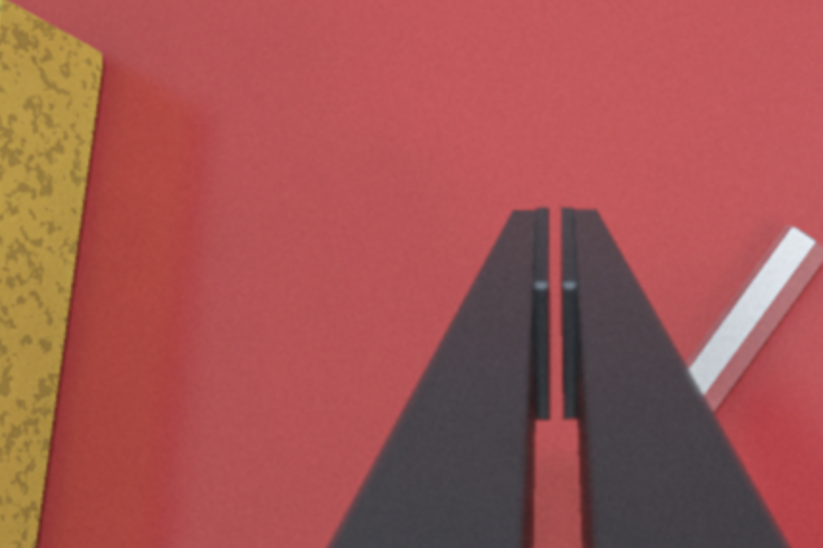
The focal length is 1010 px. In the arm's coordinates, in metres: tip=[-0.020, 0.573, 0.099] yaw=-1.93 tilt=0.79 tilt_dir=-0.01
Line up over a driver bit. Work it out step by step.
Driver bit: at (754, 312)
Going straight down, the gripper lands at: (685, 353)
Error right in the picture ≈ 0.012 m
Error up in the picture ≈ 0.005 m
Picture right, in the arm's axes = (cos(yaw), sin(yaw)) = (cos(-1.93), sin(-1.93)) = (-0.352, -0.936)
Picture up, in the arm's axes = (-sin(yaw), cos(yaw)) = (0.936, -0.352)
Move = error right · picture right + error up · picture up = 0.012 · (-0.352, -0.936) + 0.005 · (0.936, -0.352) = (0.000, -0.013) m
Target = tip + move = (-0.020, 0.573) + (0.000, -0.013) = (-0.020, 0.560) m
Distance to move = √(0.000² + (-0.013)²) = 0.013 m
Lined up before moving (within 0.02 m)? 0.013 < 0.02, so yes
